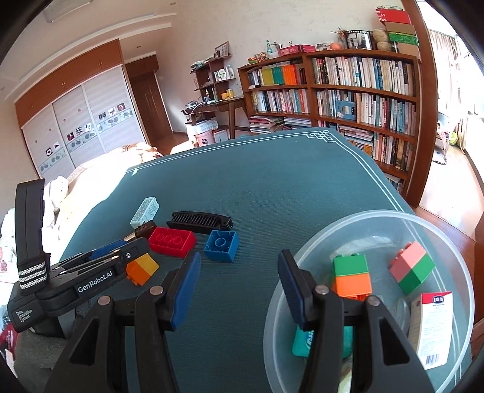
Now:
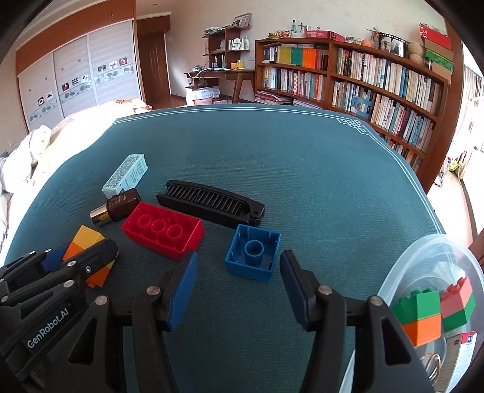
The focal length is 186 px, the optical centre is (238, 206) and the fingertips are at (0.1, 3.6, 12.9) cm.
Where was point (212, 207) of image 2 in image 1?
[200, 224]
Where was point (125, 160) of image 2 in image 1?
[143, 202]
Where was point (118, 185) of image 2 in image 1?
[140, 219]
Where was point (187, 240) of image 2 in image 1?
[184, 243]
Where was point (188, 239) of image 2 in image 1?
[184, 243]
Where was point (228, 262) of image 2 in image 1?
[205, 251]
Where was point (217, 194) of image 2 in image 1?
[202, 216]
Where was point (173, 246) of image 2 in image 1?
[176, 247]
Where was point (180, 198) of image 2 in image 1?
[181, 222]
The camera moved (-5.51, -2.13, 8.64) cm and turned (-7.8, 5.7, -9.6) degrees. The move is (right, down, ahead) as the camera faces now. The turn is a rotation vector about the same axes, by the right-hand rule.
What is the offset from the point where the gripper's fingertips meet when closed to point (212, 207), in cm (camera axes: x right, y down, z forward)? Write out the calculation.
Match in image 1: (200, 224)
Lens distortion: small
Without the rotation = (200, 224) rotated by (7.8, -5.7, 9.6) degrees = (180, 191)
Parallax in x = 180 − 212 = -32 px
Pixels from centre = 180 − 238 = -58 px
Depth = (focal length × move right − pixels from centre × move ahead) ÷ parallax = (186 × (-5.51) − (-58) × 8.64) ÷ (-32) = (-1024.86 − (-501.12)) ÷ (-32) = -523.74 ÷ (-32) = 16.4 cm
Right of the camera = (x − centre x) × depth ÷ focal length = (212 − 238) × 16.4 ÷ 186 = -2.3 cm
Down from the camera = (y − centre y) × depth ÷ focal length = (207 − 206) × 16.4 ÷ 186 = 0.1 cm
Offset = (right, down, depth) − fingertips = (-2.3, 0.1, 16.4) − (0.1, 3.6, 12.9) = (-2.4, -3.5, 3.5) cm
Between the fingers? no
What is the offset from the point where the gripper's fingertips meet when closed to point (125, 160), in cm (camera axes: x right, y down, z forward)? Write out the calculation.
Match in image 1: (143, 202)
Lens distortion: too large to triangulate
Depth ≈ 19.3 cm
Right of the camera ≈ -13.8 cm
Down from the camera ≈ -5.7 cm
Offset = (right, down, depth) − fingertips = (-13.8, -5.7, 19.3) − (0.1, 3.6, 12.9) = (-13.9, -9.3, 6.4) cm
Between the fingers? no
